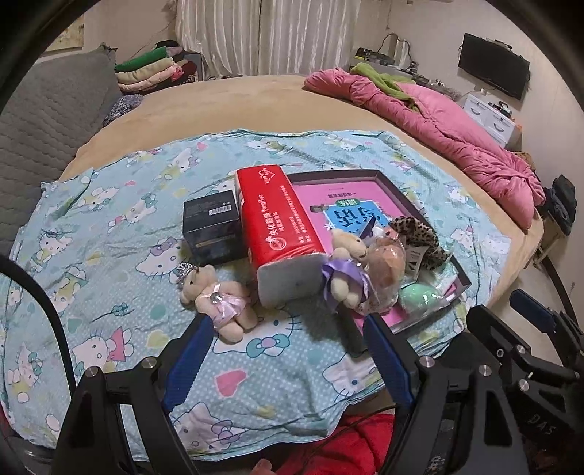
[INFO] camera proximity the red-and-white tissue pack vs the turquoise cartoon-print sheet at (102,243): The red-and-white tissue pack.
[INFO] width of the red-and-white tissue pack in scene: 7.1 cm.
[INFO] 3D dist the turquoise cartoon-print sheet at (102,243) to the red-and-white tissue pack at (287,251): 34.9 cm.
